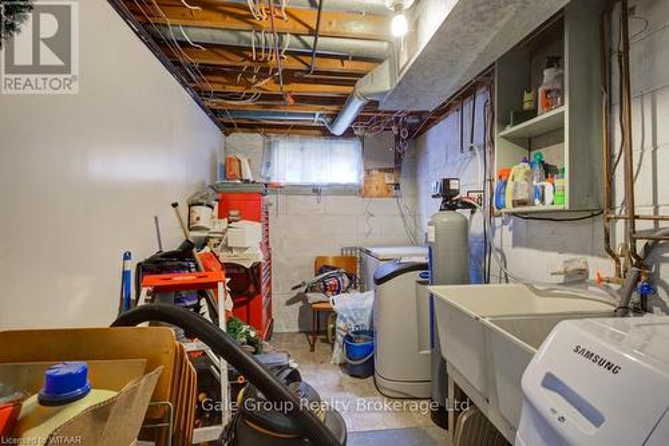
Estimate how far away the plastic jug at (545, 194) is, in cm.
161.0
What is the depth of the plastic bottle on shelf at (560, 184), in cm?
148.0
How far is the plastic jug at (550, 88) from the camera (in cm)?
159.1
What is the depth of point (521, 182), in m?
1.715
